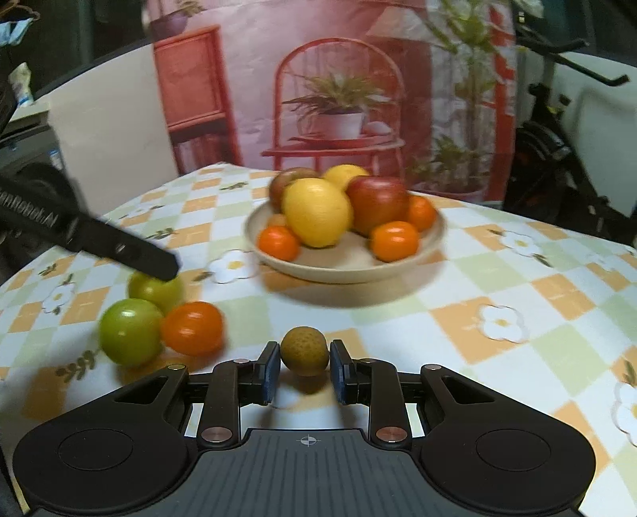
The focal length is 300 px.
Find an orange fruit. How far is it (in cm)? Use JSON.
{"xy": [394, 241], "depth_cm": 22.8}
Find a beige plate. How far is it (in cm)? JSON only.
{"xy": [335, 261], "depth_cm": 25.7}
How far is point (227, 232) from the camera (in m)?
0.33
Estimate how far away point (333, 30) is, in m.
0.64
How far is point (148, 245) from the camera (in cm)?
14.3
